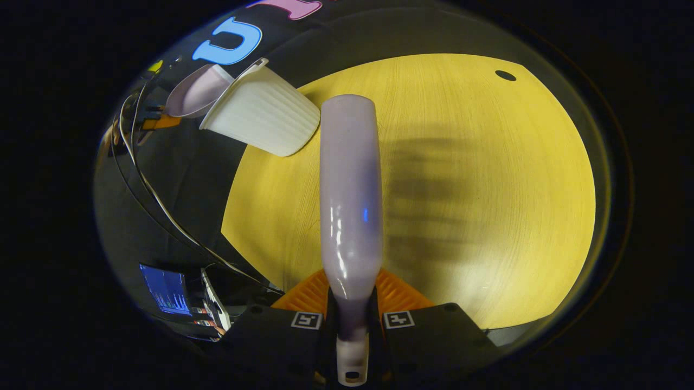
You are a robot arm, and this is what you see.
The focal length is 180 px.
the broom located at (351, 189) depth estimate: 9.2 cm.
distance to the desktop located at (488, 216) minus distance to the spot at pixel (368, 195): 5.7 cm.
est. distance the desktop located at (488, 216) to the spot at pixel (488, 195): 2.8 cm.
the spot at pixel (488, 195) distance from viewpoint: 15.5 cm.
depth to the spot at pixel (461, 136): 18.0 cm.
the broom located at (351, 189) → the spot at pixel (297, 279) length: 27.1 cm.
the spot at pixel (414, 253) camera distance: 19.0 cm.
